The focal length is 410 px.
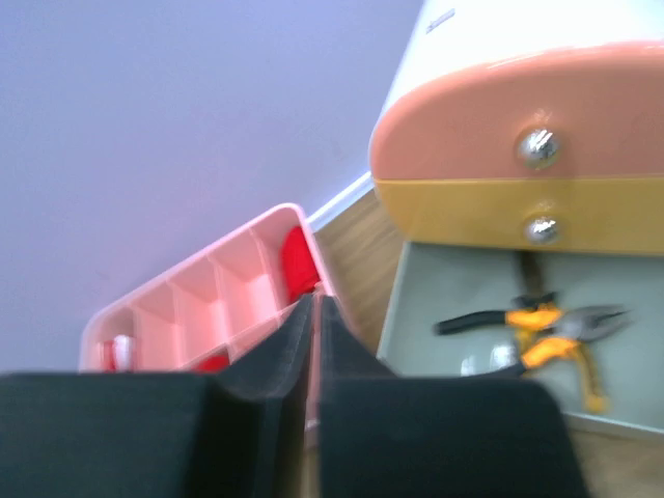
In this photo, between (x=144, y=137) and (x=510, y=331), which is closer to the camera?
(x=510, y=331)

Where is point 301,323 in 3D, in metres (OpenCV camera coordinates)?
(-0.009, 0.019, 0.114)

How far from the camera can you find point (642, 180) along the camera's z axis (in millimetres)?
201

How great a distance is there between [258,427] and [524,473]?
0.097ft

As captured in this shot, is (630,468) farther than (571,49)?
Yes

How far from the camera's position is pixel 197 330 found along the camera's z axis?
0.470 meters

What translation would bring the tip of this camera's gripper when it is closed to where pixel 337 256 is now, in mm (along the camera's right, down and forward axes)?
(10, -15, 340)

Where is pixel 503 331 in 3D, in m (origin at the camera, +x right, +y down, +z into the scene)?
(0.145, 0.067, 0.348)

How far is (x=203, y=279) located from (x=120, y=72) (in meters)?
0.238

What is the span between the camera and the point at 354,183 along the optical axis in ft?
1.777

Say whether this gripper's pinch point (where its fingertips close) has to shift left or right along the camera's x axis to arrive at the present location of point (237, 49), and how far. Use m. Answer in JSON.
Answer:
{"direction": "left", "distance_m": 0.085}

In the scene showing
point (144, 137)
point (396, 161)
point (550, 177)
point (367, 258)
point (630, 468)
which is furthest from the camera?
point (367, 258)

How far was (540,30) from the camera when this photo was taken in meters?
0.178

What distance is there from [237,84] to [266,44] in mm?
47

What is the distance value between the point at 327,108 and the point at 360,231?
0.148 m

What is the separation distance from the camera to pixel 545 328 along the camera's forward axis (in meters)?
0.323

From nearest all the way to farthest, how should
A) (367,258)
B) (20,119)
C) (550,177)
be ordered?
(550,177) → (20,119) → (367,258)

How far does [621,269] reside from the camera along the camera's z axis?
33.2cm

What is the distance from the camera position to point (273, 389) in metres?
0.069

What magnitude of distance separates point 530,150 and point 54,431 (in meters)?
0.215

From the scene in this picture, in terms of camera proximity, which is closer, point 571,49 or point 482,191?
point 571,49

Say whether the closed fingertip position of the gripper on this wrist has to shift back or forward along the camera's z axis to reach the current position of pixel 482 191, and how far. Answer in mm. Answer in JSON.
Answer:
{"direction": "forward", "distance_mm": 100}

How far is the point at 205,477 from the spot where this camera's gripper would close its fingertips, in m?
0.111

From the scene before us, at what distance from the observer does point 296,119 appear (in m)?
0.456

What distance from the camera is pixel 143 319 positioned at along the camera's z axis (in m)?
0.495

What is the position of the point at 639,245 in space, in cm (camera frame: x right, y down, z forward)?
(18.9, -0.5, 24.9)

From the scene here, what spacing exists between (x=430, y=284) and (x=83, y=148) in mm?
338
